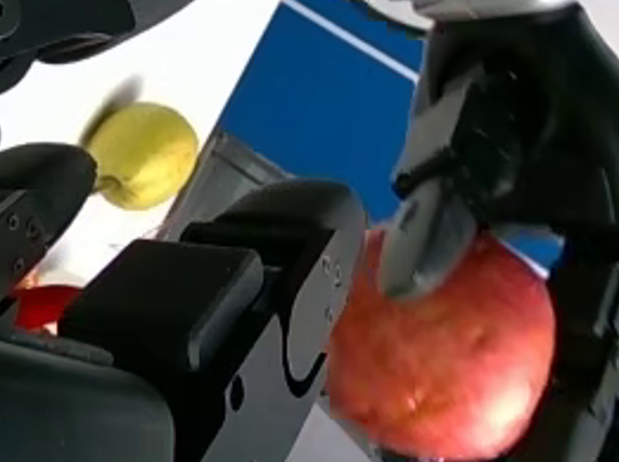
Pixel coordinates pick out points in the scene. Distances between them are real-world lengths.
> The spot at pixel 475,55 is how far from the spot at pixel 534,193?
About 5.3 cm.
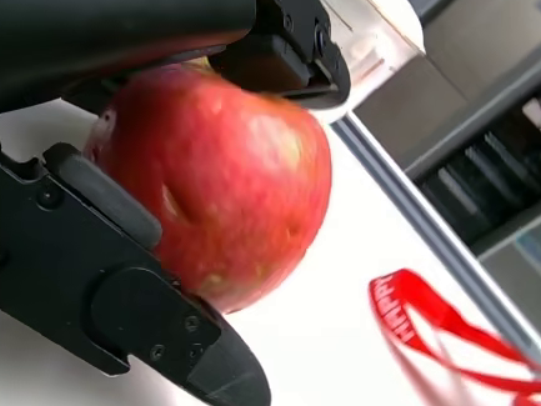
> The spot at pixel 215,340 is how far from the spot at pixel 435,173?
About 377.3 cm.
